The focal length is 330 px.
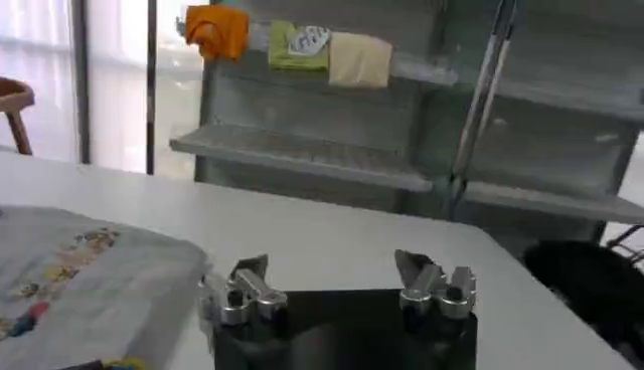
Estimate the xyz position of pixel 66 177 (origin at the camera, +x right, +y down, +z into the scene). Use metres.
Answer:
(-0.406, -0.022, 0.516)

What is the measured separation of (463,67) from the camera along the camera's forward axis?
3.534 ft

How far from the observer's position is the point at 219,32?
3.273 ft

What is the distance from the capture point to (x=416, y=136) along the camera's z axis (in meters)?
1.445

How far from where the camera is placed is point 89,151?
1751 mm

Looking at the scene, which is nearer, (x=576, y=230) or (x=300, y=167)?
(x=300, y=167)

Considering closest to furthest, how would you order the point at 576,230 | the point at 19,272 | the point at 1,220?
the point at 19,272 → the point at 1,220 → the point at 576,230

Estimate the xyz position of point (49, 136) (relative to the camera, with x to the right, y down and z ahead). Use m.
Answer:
(-1.464, -0.292, 1.746)

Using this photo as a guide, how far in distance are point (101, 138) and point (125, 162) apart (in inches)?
6.63

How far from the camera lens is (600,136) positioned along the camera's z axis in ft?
4.822

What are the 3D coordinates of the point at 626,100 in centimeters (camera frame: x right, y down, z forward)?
(123.6, -37.6, 135.7)

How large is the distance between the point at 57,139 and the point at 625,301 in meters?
2.557

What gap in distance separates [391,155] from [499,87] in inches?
21.13

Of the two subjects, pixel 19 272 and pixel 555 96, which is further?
pixel 555 96

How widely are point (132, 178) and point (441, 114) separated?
1.117 metres

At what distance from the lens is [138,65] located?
5.306ft

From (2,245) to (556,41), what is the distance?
162.9 centimetres

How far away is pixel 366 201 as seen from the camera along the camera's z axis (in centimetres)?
153.4

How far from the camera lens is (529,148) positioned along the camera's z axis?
4.866 feet

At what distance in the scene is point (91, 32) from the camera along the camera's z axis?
62.37 inches

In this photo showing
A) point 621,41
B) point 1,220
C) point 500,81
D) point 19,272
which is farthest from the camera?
point 621,41

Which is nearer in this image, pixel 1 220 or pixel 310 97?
pixel 1 220

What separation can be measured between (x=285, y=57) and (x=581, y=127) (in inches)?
52.42
